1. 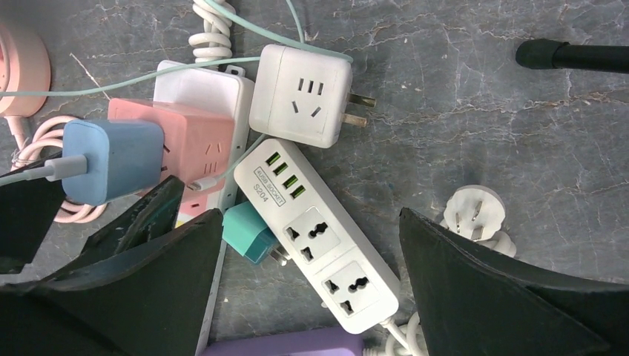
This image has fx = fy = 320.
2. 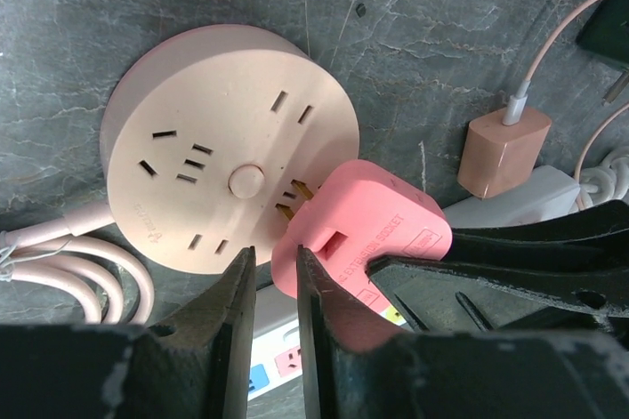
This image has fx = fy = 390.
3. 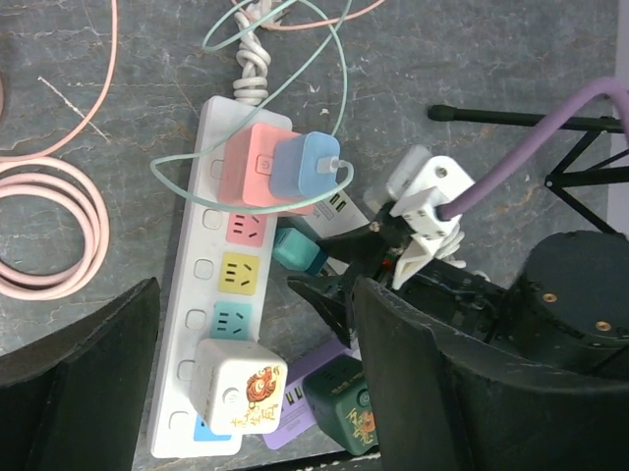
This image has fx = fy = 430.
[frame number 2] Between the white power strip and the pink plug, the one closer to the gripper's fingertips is the pink plug.
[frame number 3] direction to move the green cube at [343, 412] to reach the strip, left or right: left
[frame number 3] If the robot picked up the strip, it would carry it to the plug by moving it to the right in the frame.
